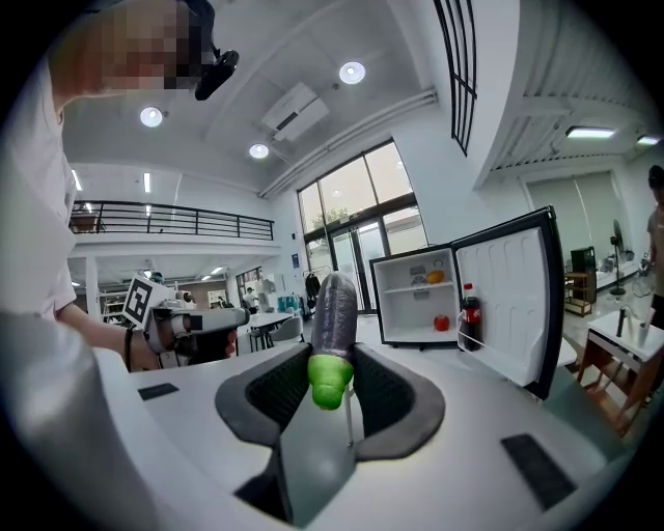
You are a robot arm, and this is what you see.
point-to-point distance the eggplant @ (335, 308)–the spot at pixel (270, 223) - 573 cm
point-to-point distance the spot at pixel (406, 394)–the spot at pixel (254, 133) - 512 cm
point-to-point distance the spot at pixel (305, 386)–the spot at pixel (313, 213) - 504 cm
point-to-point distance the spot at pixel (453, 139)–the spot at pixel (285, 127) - 387 cm
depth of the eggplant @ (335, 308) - 11 cm
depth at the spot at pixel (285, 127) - 301 cm
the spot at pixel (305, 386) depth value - 9 cm
